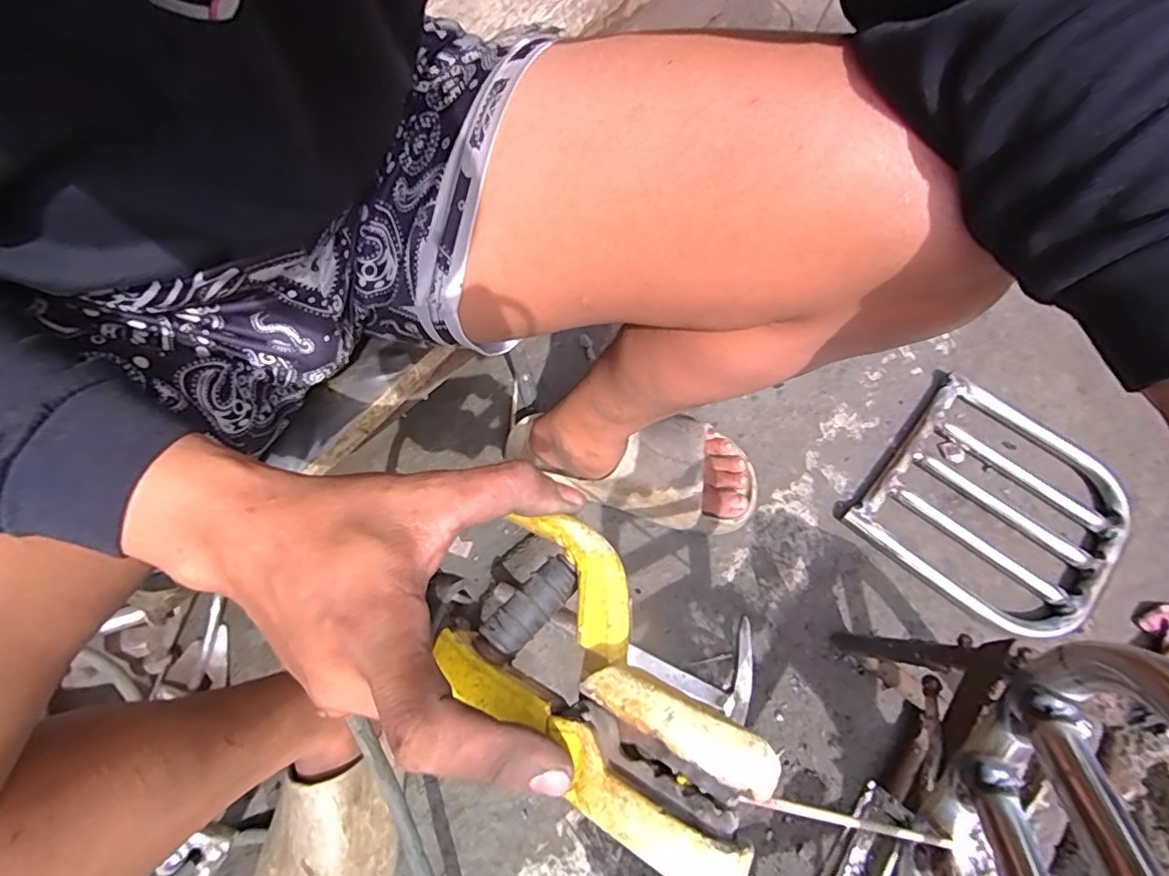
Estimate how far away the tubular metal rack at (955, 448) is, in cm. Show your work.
Endpoints: (893, 437), (1105, 587)
Real span ≈ 29.2 cm
Span in the image = √((1105 − 893)² + (587 − 437)²) = 260 px
Focal length ≈ 570 px
Depth = focal length × real span / span in the image = 570 × 29.2 / 260 = 64.0 cm
